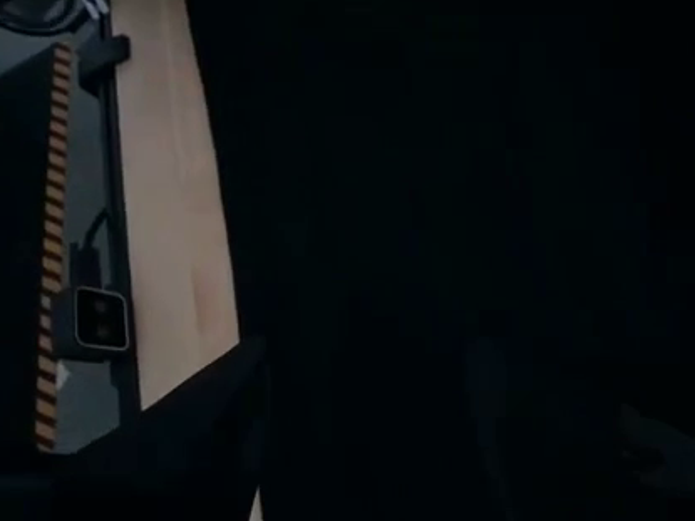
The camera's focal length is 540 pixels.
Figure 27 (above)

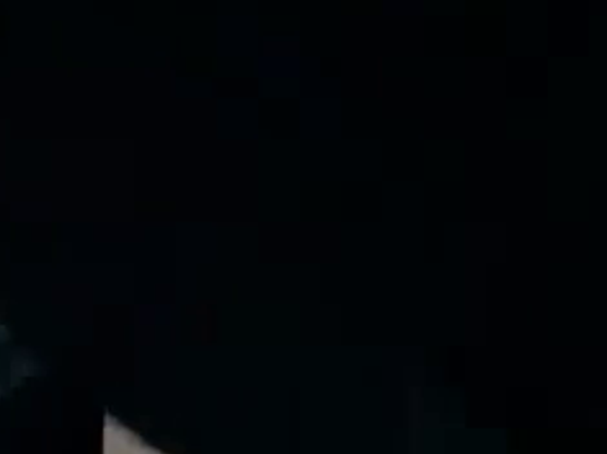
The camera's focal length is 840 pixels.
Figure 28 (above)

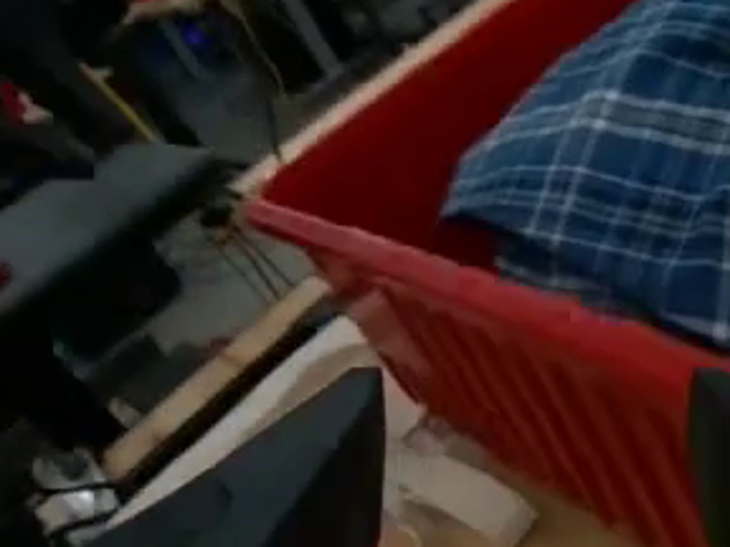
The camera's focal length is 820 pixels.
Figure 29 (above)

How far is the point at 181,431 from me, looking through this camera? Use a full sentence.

In this image, the depth of the point at 181,431 is roughly 34.4 in.

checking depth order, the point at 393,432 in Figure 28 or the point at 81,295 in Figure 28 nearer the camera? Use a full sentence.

The nearer to the camera, of the point at 393,432 in Figure 28 and the point at 81,295 in Figure 28, is the point at 393,432 in Figure 28.

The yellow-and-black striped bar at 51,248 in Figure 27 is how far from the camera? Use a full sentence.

As far as I can tell, the yellow-and-black striped bar at 51,248 in Figure 27 is 65.4 in from the camera.

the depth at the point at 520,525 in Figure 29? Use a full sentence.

The photo places the point at 520,525 in Figure 29 at a depth of 21.0 in.

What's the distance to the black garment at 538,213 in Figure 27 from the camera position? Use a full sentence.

Seen from the camera, the black garment at 538,213 in Figure 27 lies at a depth of 12.1 in.

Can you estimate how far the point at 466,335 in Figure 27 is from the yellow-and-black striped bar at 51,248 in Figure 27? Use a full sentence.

distance from the yellow-and-black striped bar at 51,248 in Figure 27 to the point at 466,335 in Figure 27 is roughly 66.5 in

